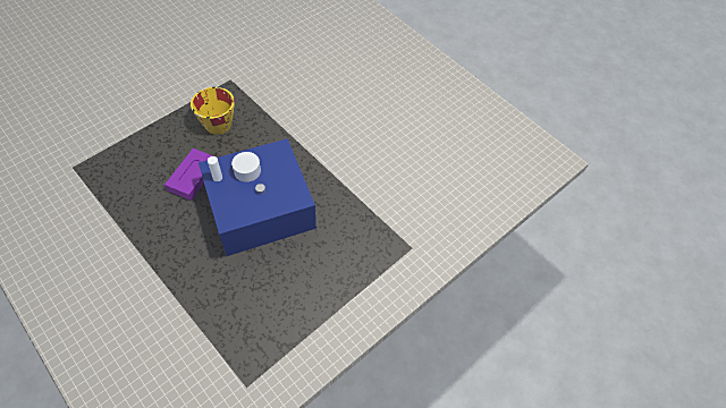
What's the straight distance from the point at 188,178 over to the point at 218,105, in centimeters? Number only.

17.5

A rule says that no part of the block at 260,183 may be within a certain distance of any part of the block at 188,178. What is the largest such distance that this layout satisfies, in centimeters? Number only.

1.0

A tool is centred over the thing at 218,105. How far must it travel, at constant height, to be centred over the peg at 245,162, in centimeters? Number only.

18.9

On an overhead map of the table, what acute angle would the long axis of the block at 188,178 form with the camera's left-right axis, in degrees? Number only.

67

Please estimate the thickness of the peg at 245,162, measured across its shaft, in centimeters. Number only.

4.5

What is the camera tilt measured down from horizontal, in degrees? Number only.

57

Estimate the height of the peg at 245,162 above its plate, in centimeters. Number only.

2.5

